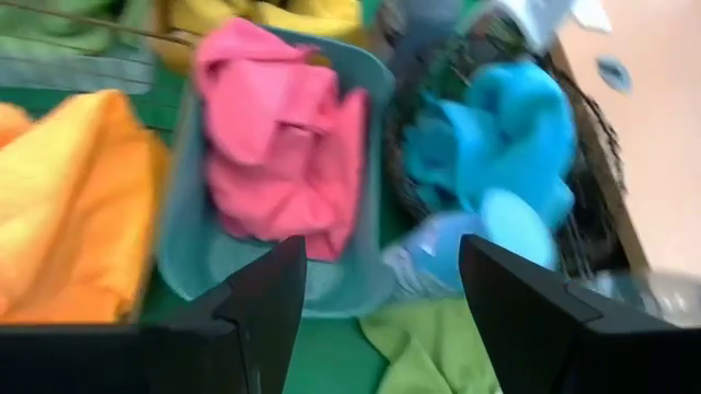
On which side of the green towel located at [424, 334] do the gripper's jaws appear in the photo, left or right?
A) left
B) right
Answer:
A
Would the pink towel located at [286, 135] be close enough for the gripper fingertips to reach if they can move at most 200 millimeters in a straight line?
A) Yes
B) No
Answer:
B
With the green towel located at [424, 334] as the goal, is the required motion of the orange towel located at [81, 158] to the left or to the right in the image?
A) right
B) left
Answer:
A
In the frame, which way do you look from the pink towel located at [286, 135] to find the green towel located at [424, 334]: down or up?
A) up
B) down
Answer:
B
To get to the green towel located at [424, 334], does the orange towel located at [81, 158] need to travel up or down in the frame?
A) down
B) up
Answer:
A
